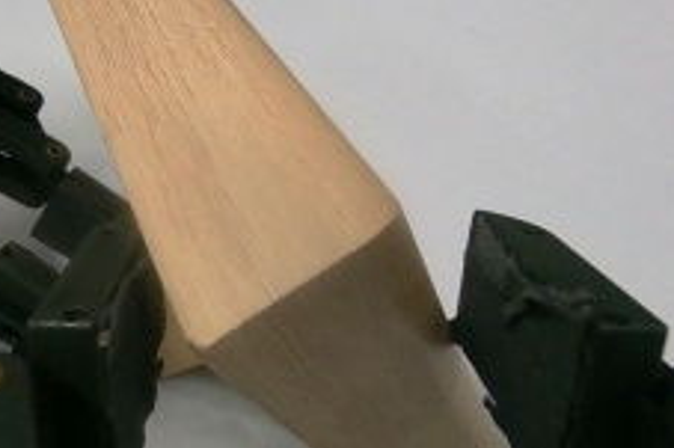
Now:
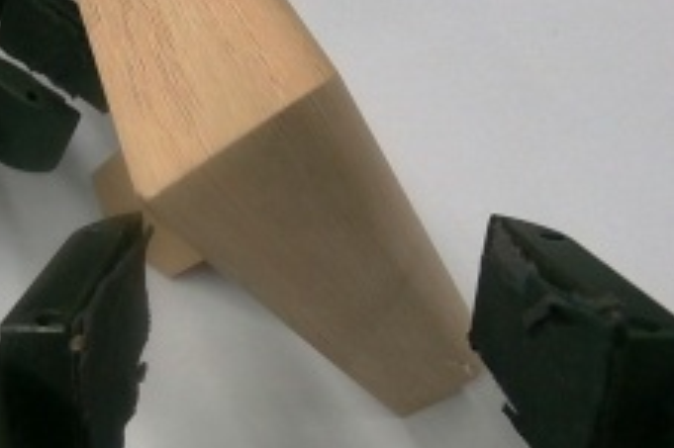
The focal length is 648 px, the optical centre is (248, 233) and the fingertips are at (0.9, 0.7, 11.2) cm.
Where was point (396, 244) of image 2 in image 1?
[437, 365]
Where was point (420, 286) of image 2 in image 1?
[455, 404]
